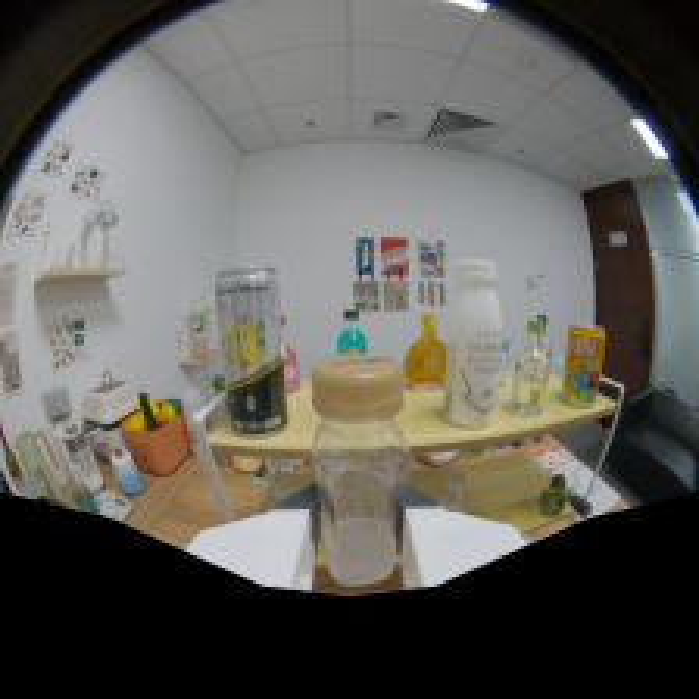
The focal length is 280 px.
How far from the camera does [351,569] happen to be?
0.102 meters

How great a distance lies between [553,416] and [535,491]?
0.651ft

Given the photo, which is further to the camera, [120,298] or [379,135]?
[379,135]

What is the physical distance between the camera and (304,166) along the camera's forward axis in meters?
1.823

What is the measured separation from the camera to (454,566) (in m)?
0.051

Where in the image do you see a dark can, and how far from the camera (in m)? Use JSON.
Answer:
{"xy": [251, 351], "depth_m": 0.204}

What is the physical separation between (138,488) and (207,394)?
112.9 cm

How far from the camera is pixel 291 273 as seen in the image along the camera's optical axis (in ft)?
6.501

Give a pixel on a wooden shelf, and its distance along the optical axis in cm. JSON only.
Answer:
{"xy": [422, 422], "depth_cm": 24.4}

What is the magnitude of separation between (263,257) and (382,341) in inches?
44.59

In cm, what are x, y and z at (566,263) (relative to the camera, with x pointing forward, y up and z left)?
(192.7, 86.7, -213.7)

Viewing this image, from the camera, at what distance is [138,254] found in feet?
2.807

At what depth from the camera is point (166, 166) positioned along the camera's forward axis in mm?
877

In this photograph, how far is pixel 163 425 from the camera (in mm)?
591

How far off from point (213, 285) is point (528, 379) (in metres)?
1.824

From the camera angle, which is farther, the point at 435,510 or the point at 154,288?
the point at 154,288

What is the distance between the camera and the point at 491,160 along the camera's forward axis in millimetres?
1769

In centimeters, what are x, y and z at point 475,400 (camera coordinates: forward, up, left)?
(21.5, -4.3, -10.9)

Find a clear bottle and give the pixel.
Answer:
(360, 475)

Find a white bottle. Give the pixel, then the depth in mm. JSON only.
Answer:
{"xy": [472, 344], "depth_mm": 209}
